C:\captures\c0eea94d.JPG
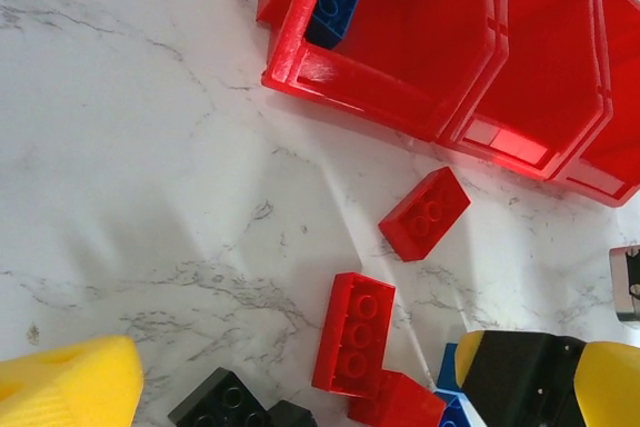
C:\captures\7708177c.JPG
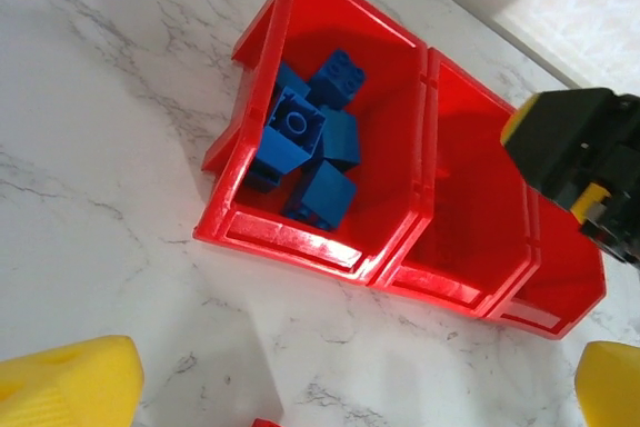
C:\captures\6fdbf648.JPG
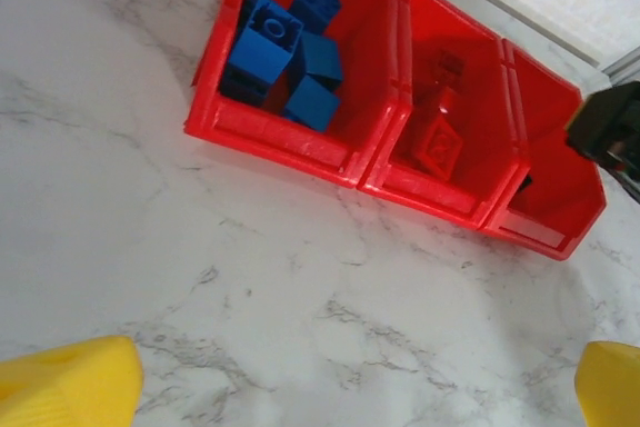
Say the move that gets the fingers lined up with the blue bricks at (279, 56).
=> left 51 mm, up 32 mm
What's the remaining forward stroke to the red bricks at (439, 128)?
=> 278 mm
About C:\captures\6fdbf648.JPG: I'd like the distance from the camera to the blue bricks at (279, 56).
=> 268 mm
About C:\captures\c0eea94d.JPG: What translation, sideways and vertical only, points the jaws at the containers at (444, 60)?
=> right 53 mm, up 28 mm
